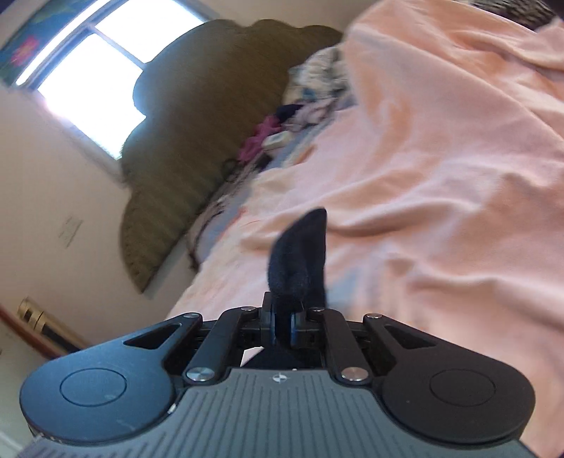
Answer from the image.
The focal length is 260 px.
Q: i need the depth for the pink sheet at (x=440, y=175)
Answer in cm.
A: 16.9 centimetres.
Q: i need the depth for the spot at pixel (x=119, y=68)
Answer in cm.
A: 103.2 centimetres.
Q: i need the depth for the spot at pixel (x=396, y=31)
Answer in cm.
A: 24.9 centimetres.
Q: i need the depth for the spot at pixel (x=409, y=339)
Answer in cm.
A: 7.2 centimetres.
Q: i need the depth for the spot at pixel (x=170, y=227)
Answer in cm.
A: 120.2 centimetres.
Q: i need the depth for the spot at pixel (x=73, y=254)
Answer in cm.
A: 104.1 centimetres.
